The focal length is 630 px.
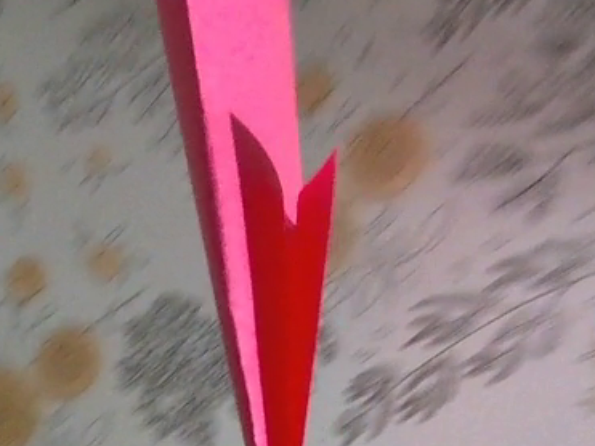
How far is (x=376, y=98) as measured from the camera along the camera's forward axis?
23.0cm

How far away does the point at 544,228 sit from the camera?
20.9 centimetres

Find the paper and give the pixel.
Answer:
(241,95)

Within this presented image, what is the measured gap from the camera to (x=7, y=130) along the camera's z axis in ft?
0.88

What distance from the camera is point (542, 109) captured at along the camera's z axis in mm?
215

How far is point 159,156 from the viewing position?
0.25m

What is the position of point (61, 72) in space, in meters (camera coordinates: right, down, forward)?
(-0.099, -0.062, 0.266)

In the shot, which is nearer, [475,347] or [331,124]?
[475,347]

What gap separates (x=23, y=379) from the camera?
248mm

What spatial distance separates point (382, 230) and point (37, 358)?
0.15 metres

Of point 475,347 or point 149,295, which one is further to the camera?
point 149,295

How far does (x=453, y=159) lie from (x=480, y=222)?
0.02 metres

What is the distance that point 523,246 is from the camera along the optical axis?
0.687ft

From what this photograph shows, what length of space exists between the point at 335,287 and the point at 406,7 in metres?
0.10

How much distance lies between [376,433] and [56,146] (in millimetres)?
172

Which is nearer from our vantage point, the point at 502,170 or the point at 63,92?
the point at 502,170

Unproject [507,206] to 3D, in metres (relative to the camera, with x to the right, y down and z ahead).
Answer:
(0.070, -0.005, 0.213)

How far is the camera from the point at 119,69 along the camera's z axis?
0.850ft
